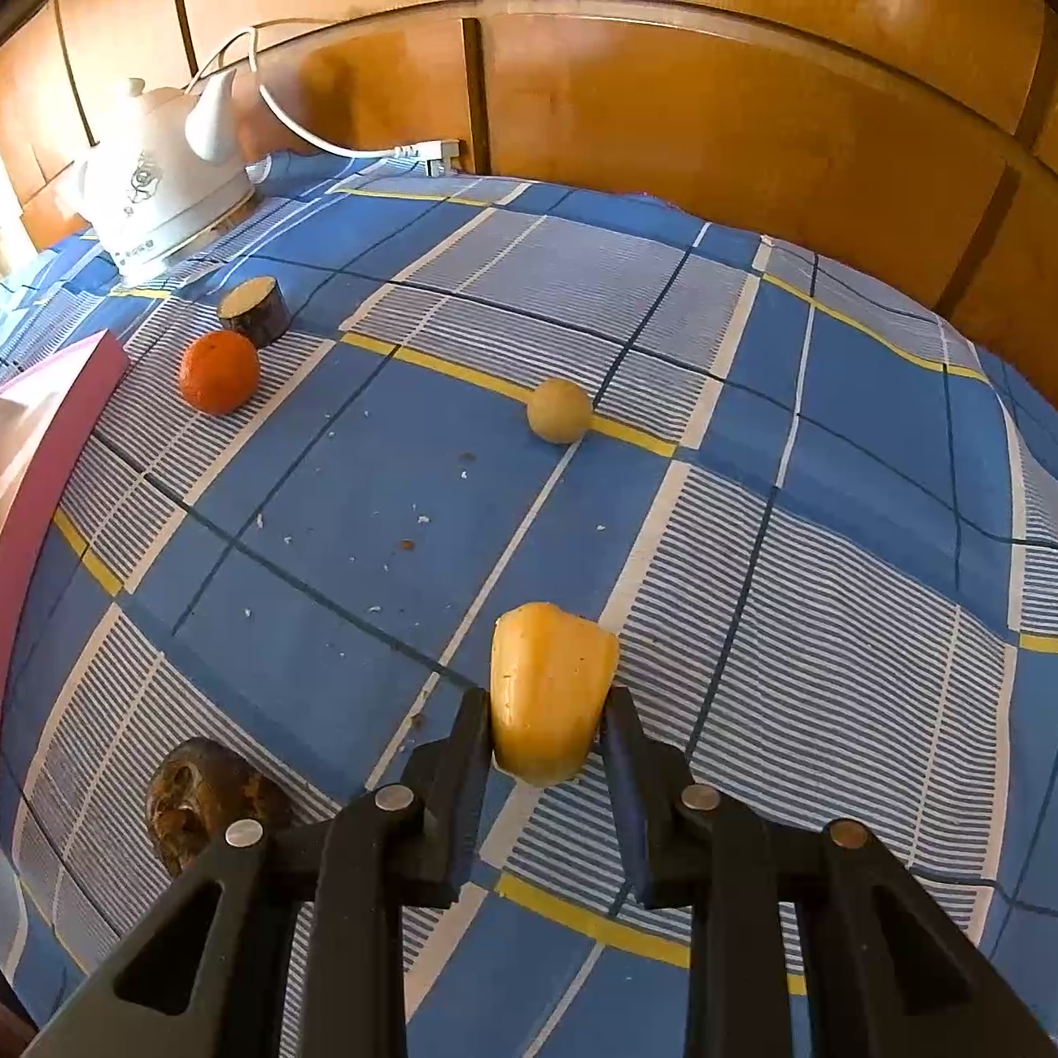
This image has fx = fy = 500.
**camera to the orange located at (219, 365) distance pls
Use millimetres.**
About 167 millimetres

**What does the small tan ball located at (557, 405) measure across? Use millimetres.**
About 23 millimetres

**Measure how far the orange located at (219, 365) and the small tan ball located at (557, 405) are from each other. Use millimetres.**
About 146 millimetres

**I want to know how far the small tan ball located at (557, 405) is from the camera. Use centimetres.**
About 17.0 centimetres

